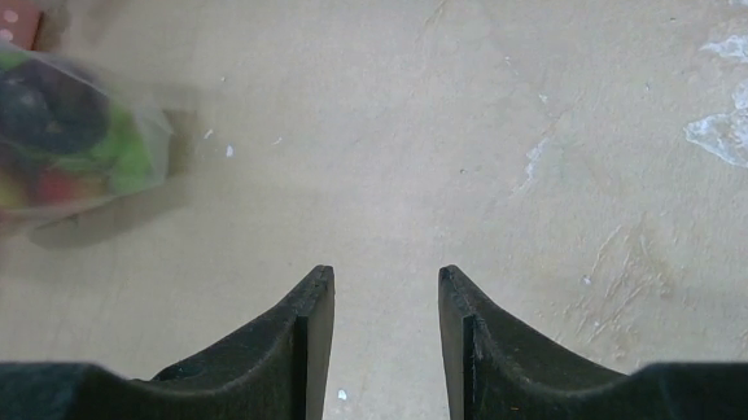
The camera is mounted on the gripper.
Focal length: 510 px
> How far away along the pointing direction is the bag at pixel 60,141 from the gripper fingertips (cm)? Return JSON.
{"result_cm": 12.9}
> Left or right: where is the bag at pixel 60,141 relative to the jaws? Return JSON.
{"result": "left"}
